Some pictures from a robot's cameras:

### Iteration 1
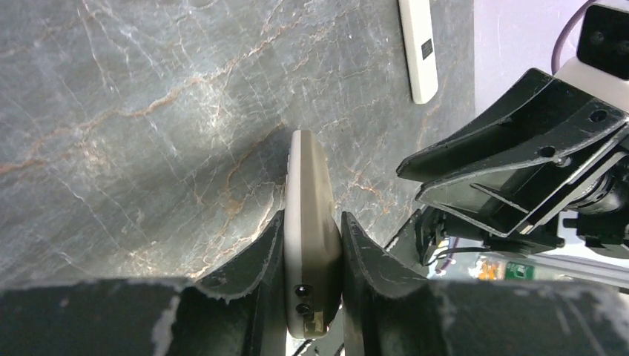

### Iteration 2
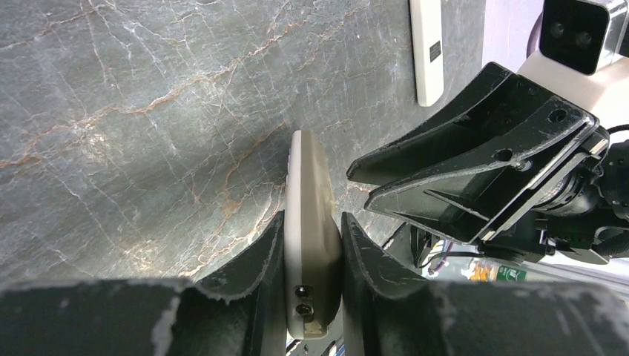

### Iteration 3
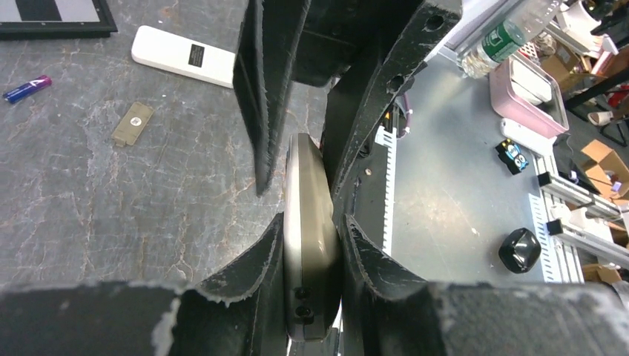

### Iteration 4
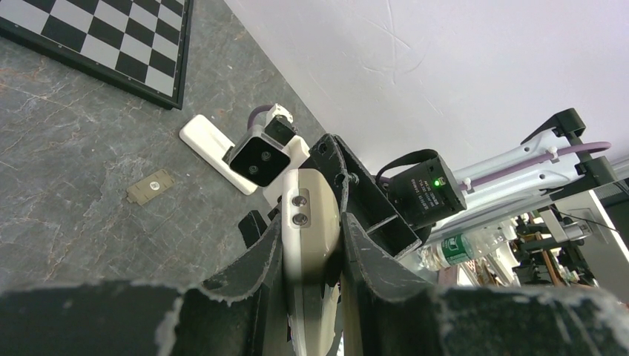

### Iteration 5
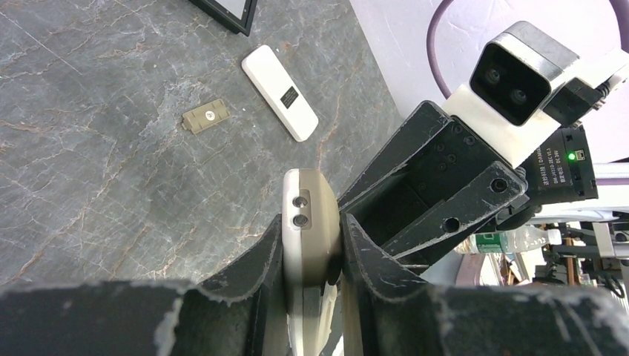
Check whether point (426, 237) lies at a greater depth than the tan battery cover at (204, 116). no
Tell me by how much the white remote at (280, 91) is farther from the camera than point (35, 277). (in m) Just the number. 0.199
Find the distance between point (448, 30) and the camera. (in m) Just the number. 0.625
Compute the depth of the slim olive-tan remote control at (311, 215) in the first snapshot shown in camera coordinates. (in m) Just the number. 0.118
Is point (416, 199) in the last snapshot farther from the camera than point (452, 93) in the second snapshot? no
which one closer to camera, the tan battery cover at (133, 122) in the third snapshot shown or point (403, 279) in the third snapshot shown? point (403, 279) in the third snapshot shown
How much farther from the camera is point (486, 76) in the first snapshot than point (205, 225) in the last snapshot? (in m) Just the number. 0.320
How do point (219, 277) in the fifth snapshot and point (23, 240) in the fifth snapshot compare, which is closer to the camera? point (219, 277) in the fifth snapshot
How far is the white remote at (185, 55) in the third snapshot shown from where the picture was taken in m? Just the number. 0.417
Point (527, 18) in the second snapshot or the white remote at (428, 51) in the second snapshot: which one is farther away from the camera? point (527, 18) in the second snapshot
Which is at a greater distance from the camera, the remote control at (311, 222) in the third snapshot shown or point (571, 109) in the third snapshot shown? point (571, 109) in the third snapshot shown
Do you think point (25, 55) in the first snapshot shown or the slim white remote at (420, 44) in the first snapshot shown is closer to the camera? point (25, 55) in the first snapshot shown
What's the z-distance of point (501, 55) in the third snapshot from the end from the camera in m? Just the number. 0.684
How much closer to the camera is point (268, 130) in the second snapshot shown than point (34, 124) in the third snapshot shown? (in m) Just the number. 0.121
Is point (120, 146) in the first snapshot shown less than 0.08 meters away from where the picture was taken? no
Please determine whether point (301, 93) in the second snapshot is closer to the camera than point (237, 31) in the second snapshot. no
